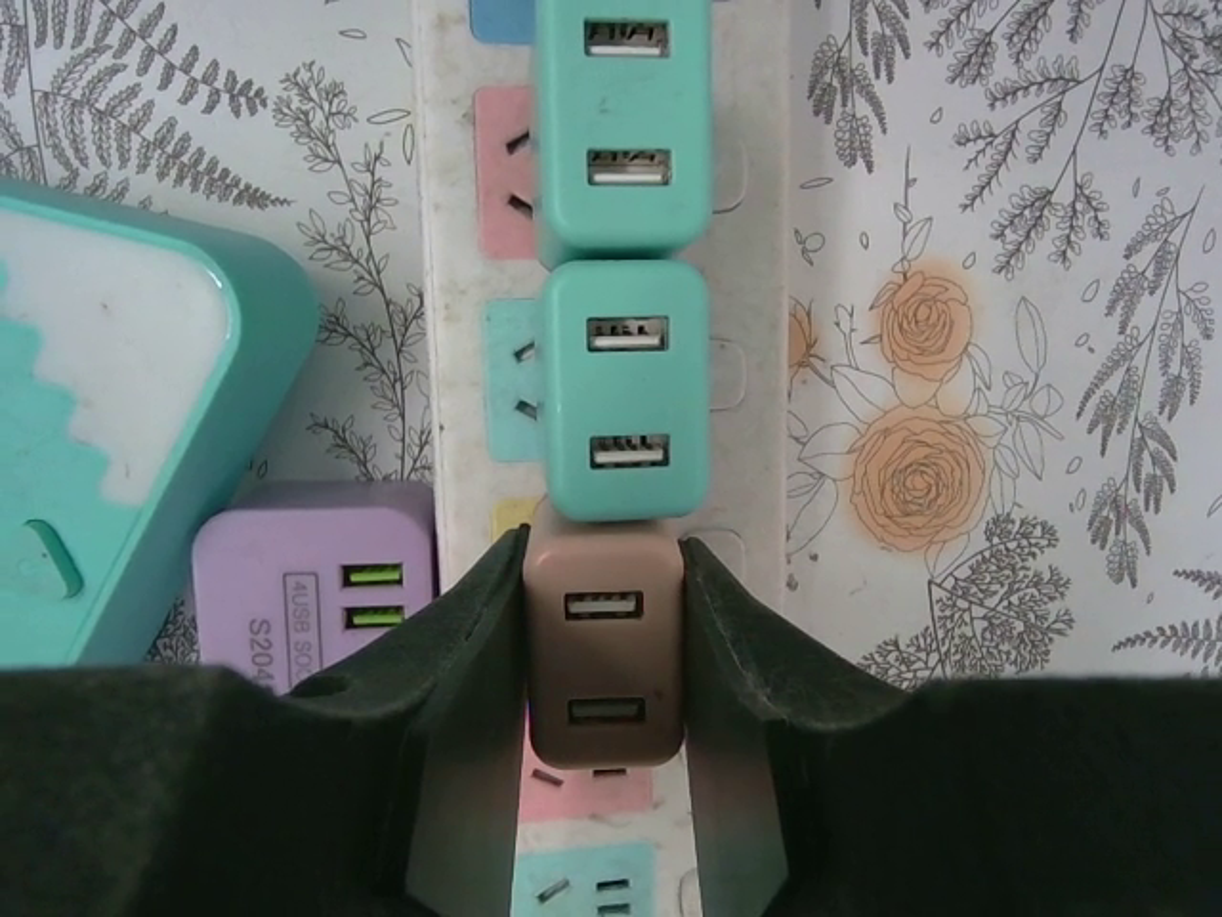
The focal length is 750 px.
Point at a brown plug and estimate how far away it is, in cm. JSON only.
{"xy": [604, 660], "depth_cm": 11.8}
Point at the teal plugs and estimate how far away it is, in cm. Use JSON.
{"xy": [611, 392], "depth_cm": 11.5}
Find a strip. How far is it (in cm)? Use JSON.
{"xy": [755, 230], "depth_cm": 15.9}
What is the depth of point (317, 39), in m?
0.171
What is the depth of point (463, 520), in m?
0.160
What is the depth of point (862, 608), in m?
0.208
